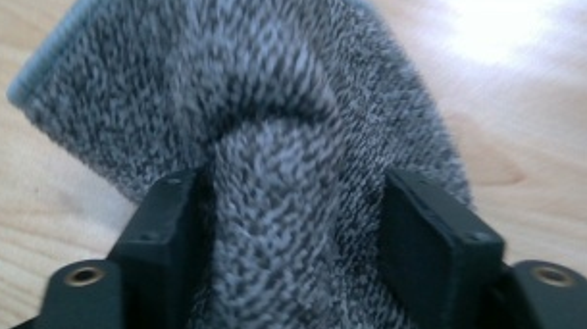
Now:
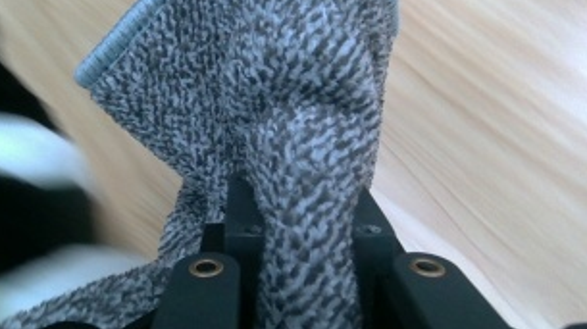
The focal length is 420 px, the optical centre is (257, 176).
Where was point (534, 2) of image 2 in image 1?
out of view
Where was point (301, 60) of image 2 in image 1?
moved
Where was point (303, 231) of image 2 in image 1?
moved
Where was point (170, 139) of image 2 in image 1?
moved
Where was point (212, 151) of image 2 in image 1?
moved
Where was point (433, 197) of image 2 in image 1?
[32, 23]
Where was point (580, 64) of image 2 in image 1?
out of view
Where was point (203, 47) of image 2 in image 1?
moved
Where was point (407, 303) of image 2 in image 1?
on the gripper
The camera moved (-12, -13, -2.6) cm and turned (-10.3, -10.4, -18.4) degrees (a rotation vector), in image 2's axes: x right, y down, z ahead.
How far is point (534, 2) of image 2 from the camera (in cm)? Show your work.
Match in image 1: out of view, so can't triangulate
Depth ≈ 22.9 cm
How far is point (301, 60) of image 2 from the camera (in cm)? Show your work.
Match in image 1: it moved, so can't triangulate
Depth ≈ 8.0 cm
